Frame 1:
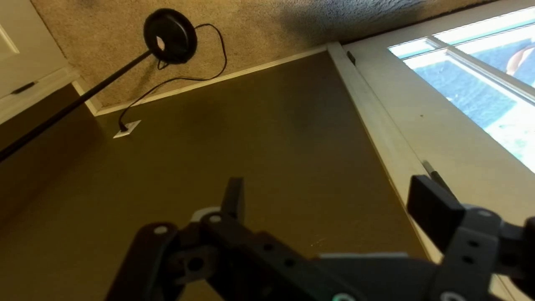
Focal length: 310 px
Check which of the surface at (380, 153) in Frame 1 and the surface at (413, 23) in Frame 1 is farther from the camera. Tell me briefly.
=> That would be the surface at (413, 23) in Frame 1.
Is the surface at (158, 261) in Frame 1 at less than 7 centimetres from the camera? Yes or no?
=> No.
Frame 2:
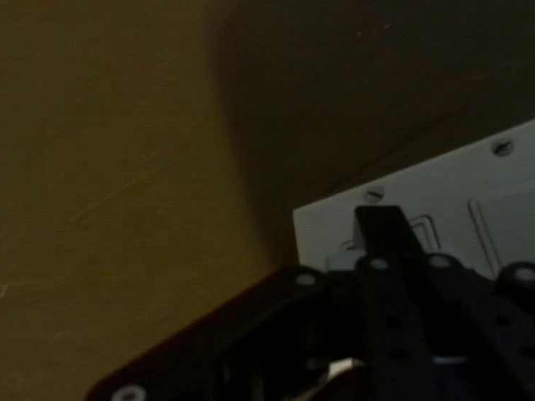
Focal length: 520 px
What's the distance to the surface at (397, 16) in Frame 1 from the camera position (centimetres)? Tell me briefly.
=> Approximately 109 centimetres.
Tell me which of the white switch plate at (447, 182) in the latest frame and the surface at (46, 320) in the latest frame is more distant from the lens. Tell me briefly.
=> The surface at (46, 320) in the latest frame is further.
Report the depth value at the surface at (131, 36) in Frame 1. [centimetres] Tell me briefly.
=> 117 centimetres.
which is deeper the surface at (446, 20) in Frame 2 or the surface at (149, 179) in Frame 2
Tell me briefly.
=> My answer is the surface at (149, 179) in Frame 2.
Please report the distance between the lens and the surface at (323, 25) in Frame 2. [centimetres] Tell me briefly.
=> 24 centimetres, roughly.
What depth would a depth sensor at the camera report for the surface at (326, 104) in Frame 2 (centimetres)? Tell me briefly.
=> Looks like 22 centimetres.
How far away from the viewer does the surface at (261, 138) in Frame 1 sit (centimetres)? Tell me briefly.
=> Estimated at 75 centimetres.
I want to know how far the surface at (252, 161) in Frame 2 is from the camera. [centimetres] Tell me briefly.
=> Close to 22 centimetres.
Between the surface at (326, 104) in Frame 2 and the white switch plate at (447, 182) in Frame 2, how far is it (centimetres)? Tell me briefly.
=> About 7 centimetres apart.
